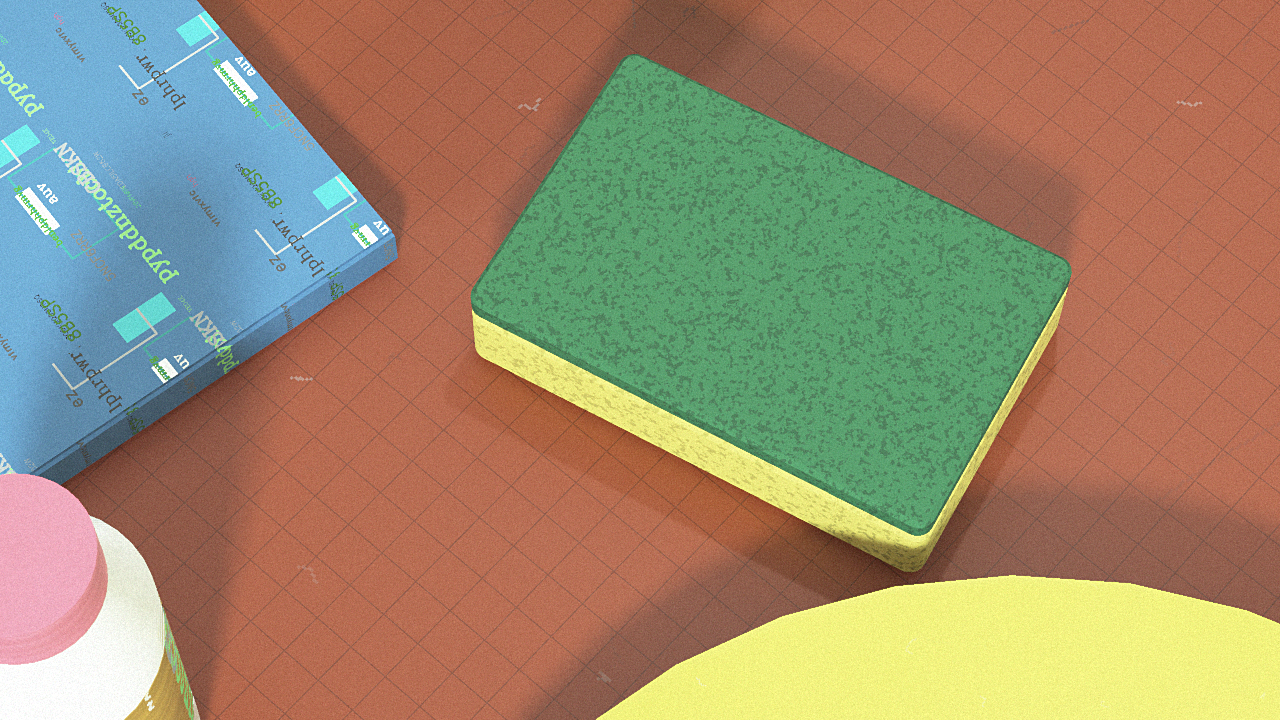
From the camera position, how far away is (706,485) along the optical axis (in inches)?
26.15

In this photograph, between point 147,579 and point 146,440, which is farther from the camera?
point 146,440

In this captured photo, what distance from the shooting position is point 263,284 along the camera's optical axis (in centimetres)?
67.2

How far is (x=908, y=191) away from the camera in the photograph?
0.665 meters

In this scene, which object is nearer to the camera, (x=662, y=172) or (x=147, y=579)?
(x=147, y=579)

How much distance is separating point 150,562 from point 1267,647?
0.726 ft

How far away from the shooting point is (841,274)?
2.154 feet

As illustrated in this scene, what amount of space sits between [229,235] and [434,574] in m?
0.084

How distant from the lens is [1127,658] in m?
0.627

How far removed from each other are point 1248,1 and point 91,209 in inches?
10.02

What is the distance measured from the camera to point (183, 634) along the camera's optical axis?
25.57 inches

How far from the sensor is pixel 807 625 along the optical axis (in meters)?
0.625

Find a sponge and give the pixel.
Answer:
(770, 310)

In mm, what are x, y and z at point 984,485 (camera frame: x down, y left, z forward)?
(26, -70, 665)

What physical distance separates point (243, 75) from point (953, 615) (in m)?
0.193

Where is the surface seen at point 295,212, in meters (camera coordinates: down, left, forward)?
(-0.031, 0.072, 0.679)

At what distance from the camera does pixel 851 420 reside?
642 mm

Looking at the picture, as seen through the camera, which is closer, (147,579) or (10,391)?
(147,579)
